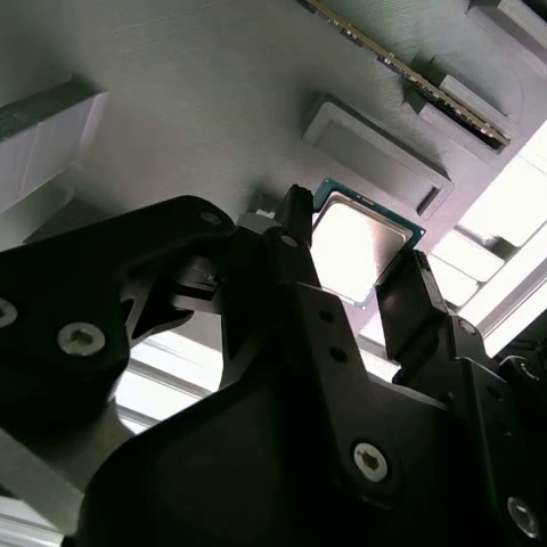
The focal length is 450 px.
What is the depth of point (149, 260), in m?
0.089
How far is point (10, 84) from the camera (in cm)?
16.1
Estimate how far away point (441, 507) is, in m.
0.068
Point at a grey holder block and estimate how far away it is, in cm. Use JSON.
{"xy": [368, 150], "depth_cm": 16.2}
